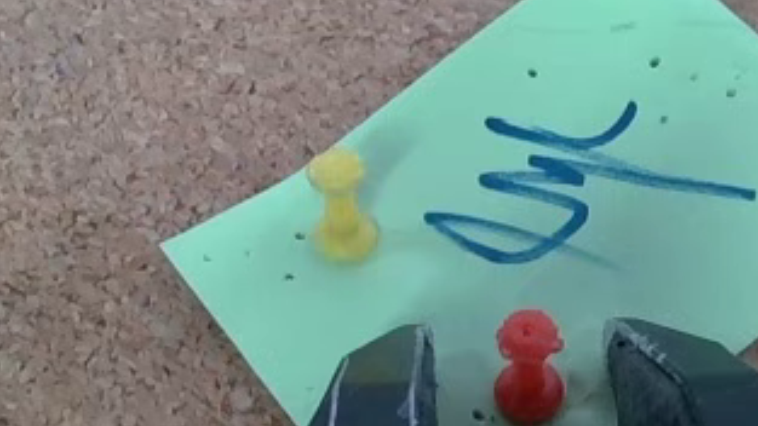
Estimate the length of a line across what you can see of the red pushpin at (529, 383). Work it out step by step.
Actual size ≈ 1.2 cm
Edge pixels: (529, 311), (529, 424)
Size in pixels = 424 - 311 = 113 px
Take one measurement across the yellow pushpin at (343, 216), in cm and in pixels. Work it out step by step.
Actual size ≈ 1.4 cm
Edge pixels: (337, 148), (347, 259)
Size in pixels = √((347 - 337)² + (259 - 148)²) = 111 px
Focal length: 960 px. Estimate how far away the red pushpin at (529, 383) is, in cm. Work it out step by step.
Depth = focal length · actual size / size in pixels = 960 · 1.2 / 113 = 10.2 cm
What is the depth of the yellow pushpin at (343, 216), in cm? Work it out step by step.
Depth = focal length · actual size / size in pixels = 960 · 1.4 / 111 = 12.1 cm
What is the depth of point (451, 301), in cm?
11.1
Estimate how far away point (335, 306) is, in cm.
11.1
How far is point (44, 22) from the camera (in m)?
0.137
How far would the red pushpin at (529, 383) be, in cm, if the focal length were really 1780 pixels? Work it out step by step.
Depth = focal length · actual size / size in pixels = 1780 · 1.2 / 113 = 18.9 cm
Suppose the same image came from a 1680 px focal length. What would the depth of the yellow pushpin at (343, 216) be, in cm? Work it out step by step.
Depth = focal length · actual size / size in pixels = 1680 · 1.4 / 111 = 21.2 cm
